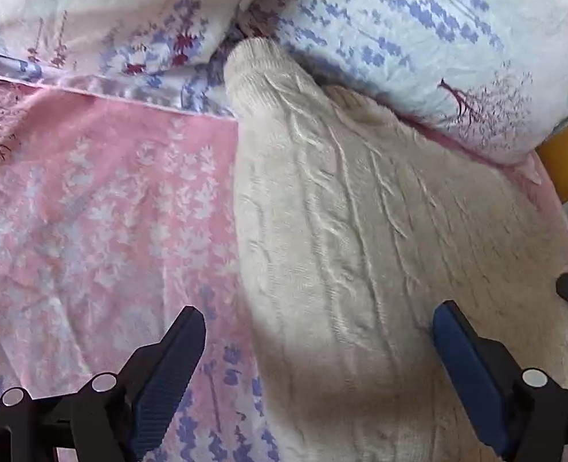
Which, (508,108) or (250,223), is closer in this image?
(250,223)

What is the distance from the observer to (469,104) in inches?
9.32

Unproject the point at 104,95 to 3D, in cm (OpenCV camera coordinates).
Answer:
(-9.3, -6.7, 15.4)

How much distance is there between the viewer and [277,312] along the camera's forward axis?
4.79 inches

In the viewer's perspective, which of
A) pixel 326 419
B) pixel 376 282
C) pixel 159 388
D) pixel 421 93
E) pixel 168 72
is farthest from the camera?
pixel 421 93

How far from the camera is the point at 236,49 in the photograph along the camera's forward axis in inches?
6.79

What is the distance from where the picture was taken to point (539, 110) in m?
0.249

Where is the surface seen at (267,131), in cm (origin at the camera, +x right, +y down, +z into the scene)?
(-0.8, -4.3, 14.8)

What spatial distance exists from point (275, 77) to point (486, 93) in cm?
17.7

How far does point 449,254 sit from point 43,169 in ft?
0.608

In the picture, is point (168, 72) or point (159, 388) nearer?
point (159, 388)

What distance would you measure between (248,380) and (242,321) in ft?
0.079

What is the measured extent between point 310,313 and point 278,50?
0.455 ft

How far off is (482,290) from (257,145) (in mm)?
131

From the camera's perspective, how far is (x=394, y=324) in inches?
4.65

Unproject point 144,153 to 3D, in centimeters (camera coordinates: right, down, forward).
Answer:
(-6.4, -3.5, 15.0)

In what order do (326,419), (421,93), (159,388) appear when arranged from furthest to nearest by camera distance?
(421,93) → (326,419) → (159,388)

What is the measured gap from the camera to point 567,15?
171 millimetres

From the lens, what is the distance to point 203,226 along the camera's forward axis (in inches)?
5.88

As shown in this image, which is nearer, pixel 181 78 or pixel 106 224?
pixel 106 224

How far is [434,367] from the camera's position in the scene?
0.116 m

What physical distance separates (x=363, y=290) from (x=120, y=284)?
8.9 cm

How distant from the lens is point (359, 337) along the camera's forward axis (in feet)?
0.368
